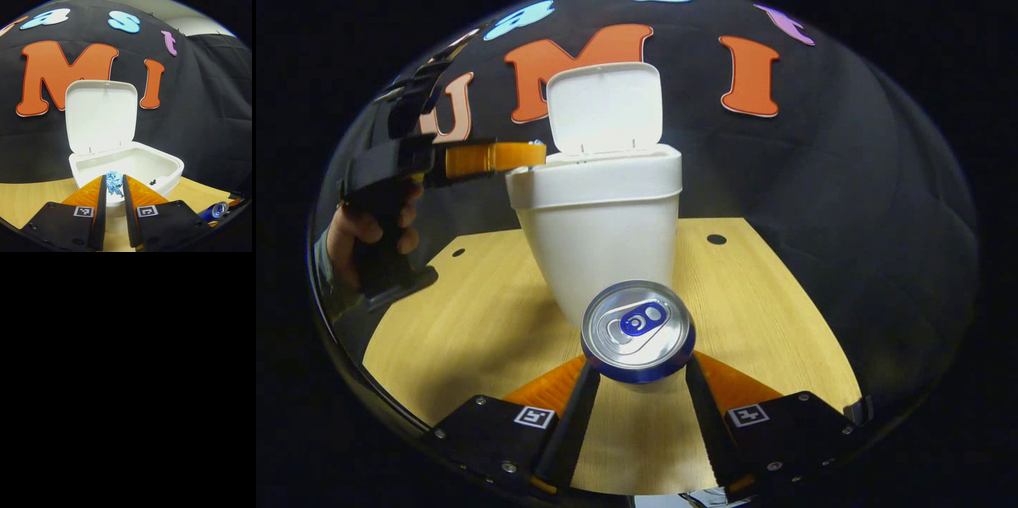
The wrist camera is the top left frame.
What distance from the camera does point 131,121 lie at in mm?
311

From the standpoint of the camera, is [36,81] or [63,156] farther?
[63,156]

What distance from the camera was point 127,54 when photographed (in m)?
0.38

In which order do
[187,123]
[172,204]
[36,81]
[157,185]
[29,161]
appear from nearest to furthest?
[172,204] → [157,185] → [36,81] → [29,161] → [187,123]

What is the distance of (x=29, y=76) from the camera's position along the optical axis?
221mm

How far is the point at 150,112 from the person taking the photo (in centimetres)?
53.0

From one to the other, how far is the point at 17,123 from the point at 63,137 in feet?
0.61

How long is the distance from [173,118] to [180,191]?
45.7 cm

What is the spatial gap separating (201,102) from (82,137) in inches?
27.20

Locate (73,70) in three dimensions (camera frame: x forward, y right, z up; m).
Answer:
(0.302, -0.171, 0.216)

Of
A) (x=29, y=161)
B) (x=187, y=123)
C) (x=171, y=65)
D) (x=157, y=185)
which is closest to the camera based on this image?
(x=157, y=185)

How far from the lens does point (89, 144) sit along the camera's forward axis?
0.862 ft

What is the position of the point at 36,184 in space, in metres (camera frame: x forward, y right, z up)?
(0.340, -0.427, -0.328)

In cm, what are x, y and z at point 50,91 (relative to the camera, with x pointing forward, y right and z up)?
(28.9, -24.1, 13.1)

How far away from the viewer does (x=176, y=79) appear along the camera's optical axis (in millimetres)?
576

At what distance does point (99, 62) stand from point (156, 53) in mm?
325

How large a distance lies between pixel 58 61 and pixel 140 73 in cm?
33.3

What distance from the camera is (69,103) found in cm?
21.7

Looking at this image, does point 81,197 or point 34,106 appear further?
point 34,106

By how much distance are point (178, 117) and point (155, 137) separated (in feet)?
0.74

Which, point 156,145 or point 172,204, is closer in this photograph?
point 172,204

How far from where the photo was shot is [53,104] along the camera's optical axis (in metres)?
0.31

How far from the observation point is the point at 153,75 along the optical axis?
18.93 inches
